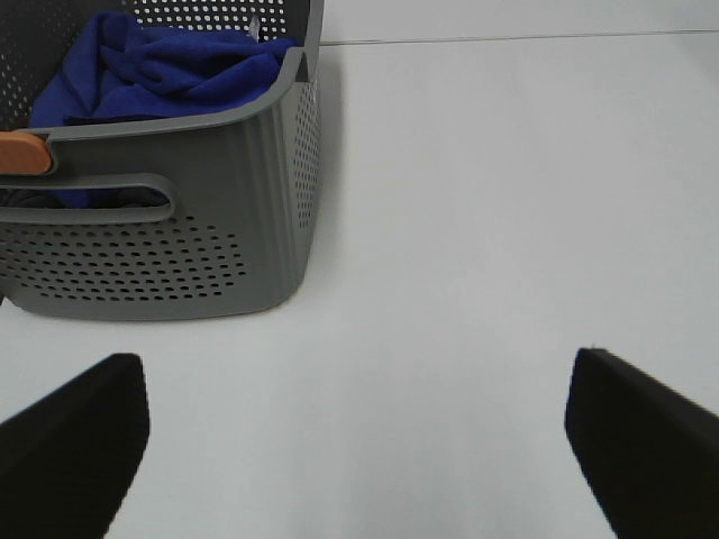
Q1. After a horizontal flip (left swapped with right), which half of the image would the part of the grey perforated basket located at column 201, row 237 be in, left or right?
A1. right

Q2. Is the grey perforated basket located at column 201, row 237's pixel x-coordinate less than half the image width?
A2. yes

